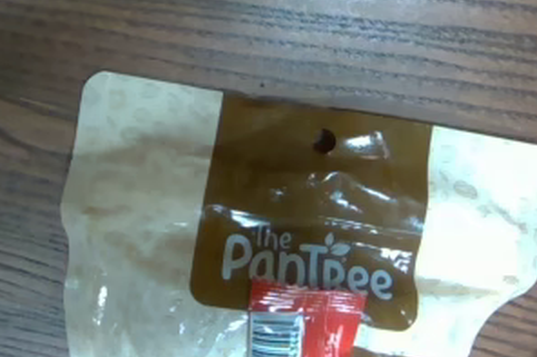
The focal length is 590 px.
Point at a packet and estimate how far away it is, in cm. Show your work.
Location: (234, 191)
Endpoints: (70, 242), (496, 309)
Apparent size = sqrt((496 - 70)^2 + (309 - 242)^2) = 431 px
Real size: about 14.0 cm
Depth = focal length * real size / apparent size = 590 * 14.0 / 431 = 19.2 cm
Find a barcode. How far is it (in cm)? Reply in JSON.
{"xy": [278, 328], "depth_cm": 17.2}
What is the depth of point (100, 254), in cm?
18.1
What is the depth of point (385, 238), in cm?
18.2
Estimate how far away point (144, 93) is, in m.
0.19
